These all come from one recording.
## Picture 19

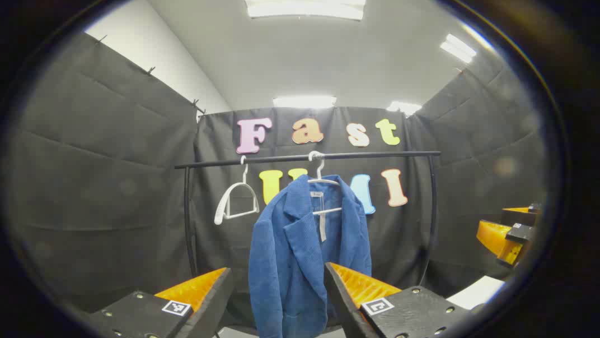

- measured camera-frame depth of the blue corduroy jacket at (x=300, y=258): 37.5 cm
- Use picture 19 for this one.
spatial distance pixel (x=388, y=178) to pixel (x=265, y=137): 95.9 cm
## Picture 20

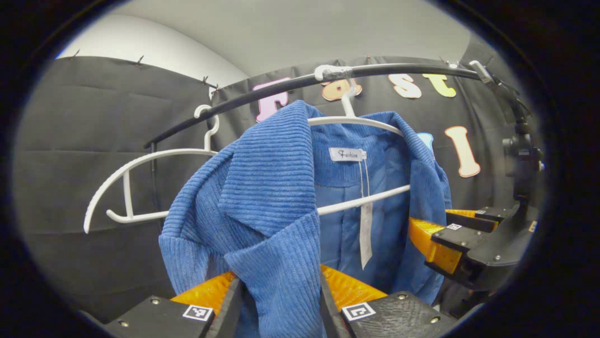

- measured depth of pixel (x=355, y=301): 7.1 cm
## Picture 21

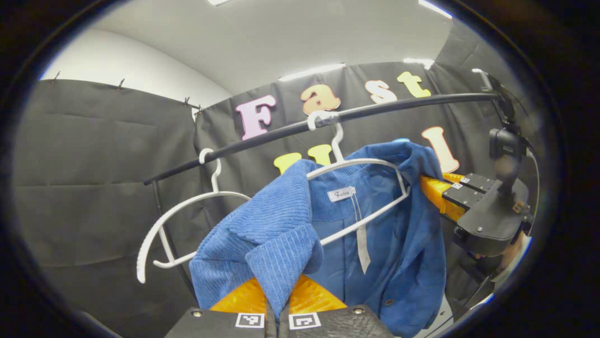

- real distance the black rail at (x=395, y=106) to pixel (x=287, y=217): 25.2 cm
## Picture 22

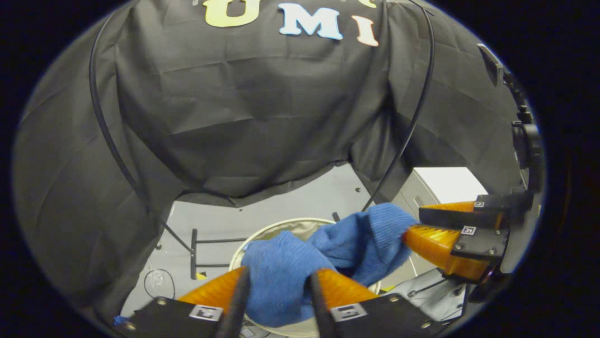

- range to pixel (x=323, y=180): 121.2 cm
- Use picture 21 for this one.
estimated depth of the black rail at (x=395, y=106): 24.3 cm
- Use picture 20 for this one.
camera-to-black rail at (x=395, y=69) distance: 18.6 cm
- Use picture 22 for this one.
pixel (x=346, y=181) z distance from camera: 121.3 cm
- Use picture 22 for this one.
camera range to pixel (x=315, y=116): 83.6 cm
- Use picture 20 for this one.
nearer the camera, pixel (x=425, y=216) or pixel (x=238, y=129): Pixel (x=425, y=216)
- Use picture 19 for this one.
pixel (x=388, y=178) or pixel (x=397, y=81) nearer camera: Pixel (x=388, y=178)
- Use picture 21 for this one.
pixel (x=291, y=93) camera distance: 110.0 cm
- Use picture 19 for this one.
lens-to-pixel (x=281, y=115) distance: 141.7 cm
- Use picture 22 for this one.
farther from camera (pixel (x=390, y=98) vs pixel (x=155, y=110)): Pixel (x=390, y=98)
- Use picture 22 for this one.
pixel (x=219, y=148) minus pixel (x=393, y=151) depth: -21.4 cm
